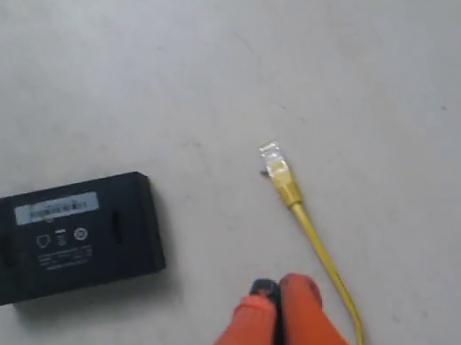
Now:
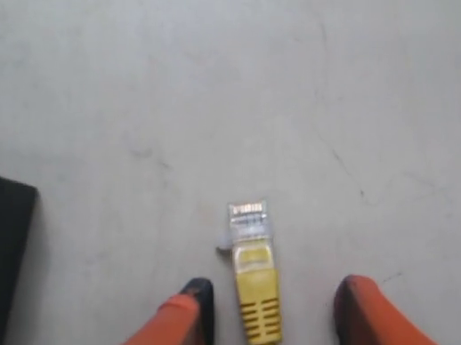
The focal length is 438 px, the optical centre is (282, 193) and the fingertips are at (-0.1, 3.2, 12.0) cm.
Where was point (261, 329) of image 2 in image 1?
[290, 196]
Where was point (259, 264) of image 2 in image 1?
[280, 169]
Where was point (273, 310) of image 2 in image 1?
[292, 187]
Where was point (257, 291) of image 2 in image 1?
[282, 180]
